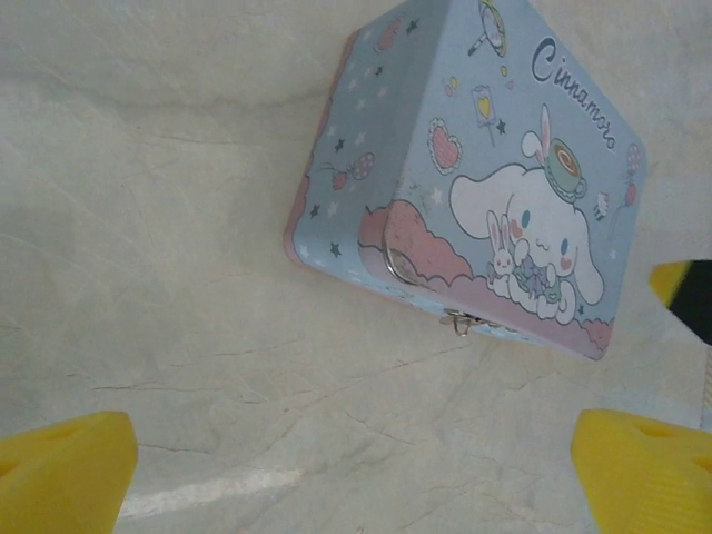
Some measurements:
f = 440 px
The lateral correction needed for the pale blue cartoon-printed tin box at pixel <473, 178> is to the right.
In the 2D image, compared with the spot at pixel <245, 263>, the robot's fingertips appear lower.
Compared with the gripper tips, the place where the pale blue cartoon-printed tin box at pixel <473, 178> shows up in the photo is higher.
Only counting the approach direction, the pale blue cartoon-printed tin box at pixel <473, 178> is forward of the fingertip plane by 9 cm.
